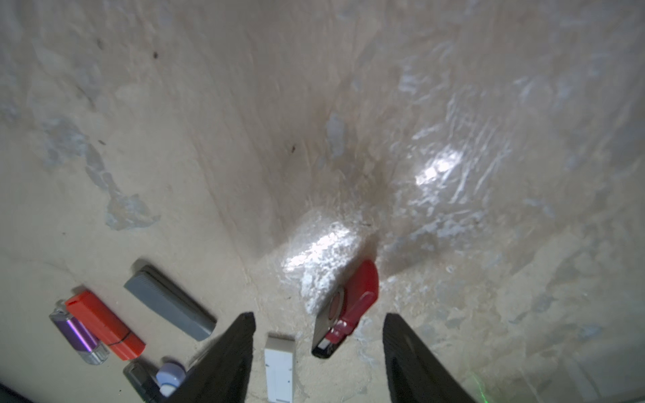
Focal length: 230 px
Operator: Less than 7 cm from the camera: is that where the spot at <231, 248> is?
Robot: no
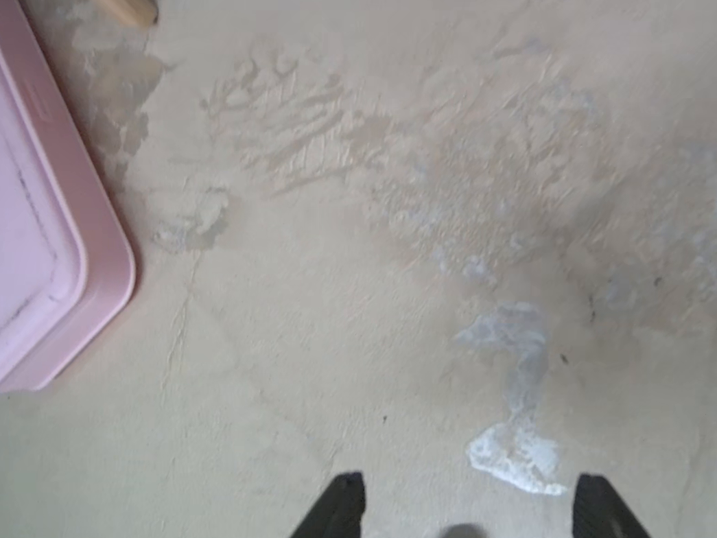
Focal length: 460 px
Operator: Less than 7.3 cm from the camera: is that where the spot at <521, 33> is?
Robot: no
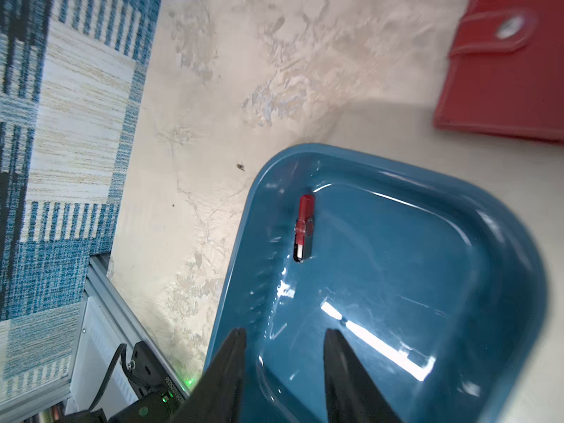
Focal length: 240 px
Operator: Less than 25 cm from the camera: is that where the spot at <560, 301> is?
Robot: yes
